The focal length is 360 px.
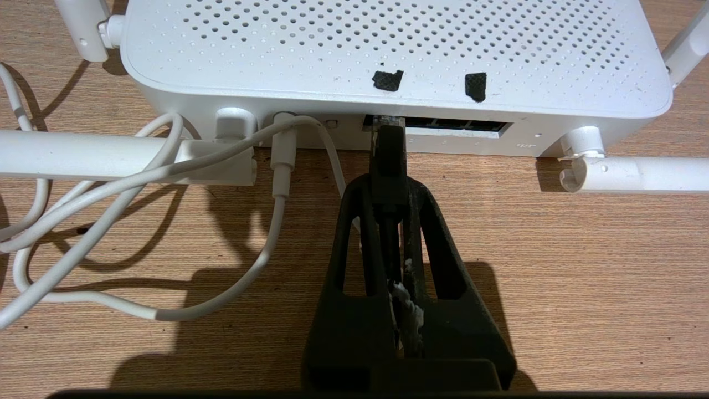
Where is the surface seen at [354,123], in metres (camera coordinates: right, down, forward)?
(0.000, -0.028, 0.126)

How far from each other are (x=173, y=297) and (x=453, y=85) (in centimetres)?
11.7

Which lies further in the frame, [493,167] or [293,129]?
[493,167]

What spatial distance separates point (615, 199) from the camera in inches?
6.21

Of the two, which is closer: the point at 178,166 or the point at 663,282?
the point at 178,166

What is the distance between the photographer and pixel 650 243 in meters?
0.153

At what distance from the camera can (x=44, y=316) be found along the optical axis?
0.372 feet

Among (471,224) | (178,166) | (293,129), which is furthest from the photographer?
(471,224)

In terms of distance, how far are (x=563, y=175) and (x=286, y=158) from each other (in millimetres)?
106

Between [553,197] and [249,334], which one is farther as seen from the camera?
[553,197]

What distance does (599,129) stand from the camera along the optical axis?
0.131 m

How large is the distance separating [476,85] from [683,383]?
136 mm

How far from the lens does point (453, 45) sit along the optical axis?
12.3 cm

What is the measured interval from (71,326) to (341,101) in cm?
11.2

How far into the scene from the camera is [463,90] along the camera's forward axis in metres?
0.118

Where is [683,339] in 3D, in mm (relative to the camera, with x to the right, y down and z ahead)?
(129, 53, 140)

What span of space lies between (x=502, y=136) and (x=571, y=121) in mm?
23

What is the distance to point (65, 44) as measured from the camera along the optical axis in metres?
0.148

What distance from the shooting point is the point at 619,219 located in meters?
0.155

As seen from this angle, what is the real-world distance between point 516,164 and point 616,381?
9.1 centimetres

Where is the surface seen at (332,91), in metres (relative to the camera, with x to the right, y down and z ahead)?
(-0.007, -0.036, 0.114)

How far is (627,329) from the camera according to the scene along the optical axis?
0.139m

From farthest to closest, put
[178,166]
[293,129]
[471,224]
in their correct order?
[471,224], [293,129], [178,166]
